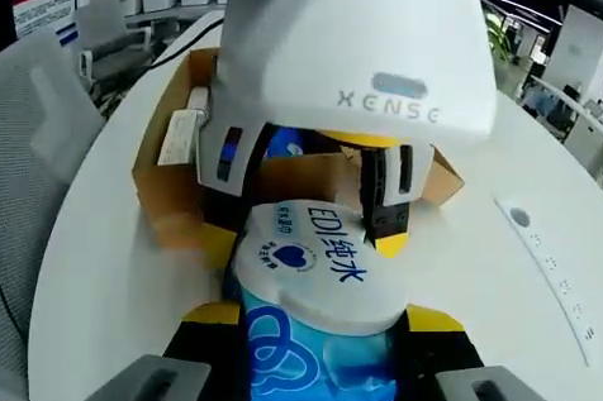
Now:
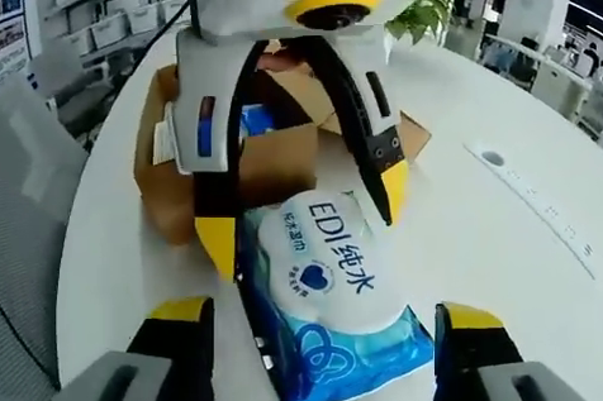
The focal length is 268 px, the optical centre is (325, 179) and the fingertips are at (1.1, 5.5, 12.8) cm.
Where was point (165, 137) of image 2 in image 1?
[183, 128]
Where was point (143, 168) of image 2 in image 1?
[144, 169]
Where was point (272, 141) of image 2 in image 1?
[293, 164]
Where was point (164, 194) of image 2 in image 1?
[163, 199]
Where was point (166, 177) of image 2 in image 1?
[171, 182]
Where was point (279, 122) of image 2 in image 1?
[307, 143]
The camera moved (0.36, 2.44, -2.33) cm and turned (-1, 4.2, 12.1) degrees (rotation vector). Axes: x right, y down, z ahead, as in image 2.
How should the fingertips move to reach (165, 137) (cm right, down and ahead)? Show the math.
Match in image 1: (183, 128)
Lens distortion: too large to triangulate
Depth ≈ 23.6 cm
Right of the camera ≈ -16.4 cm
Down from the camera ≈ -4.4 cm
From the fingertips = (right, down, depth) - fingertips = (-16.4, -4.4, 23.6) - (1.1, 5.5, 12.8) = (-17.5, -9.9, 10.8) cm
Between the fingers? no
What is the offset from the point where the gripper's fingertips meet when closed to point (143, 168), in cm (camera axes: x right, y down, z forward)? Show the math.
Match in image 1: (144, 169)
Lens distortion: too large to triangulate
Depth ≈ 16.2 cm
Right of the camera ≈ -13.2 cm
Down from the camera ≈ -0.8 cm
From the fingertips = (right, down, depth) - fingertips = (-13.2, -0.8, 16.2) - (1.1, 5.5, 12.8) = (-14.3, -6.3, 3.4) cm
Between the fingers? no
